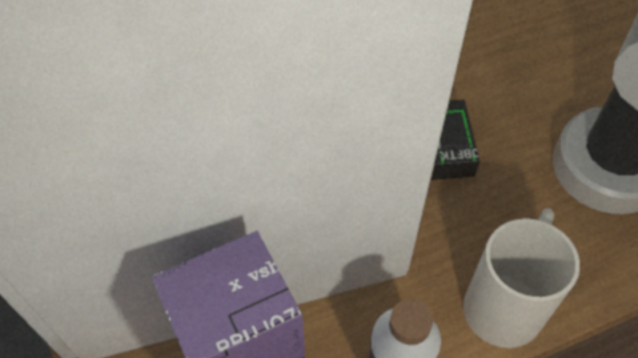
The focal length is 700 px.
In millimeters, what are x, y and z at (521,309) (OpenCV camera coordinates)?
(156, 101, 546)

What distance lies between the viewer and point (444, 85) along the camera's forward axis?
431 mm

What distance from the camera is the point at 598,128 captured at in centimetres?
65.9

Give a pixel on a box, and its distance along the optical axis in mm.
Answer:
(237, 332), 423 mm

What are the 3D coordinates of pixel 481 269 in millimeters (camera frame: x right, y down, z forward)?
(130, 73, 565)

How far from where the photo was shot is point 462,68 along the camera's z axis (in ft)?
2.60

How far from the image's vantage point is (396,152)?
47.6 cm

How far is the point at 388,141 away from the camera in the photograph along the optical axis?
46.3 cm

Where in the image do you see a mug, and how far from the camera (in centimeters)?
(528, 272), 62.7 centimeters

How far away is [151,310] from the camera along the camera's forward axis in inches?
22.16

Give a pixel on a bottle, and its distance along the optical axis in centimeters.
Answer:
(402, 352), 50.6 centimeters

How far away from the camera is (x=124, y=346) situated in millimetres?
605

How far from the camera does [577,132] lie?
0.70 meters
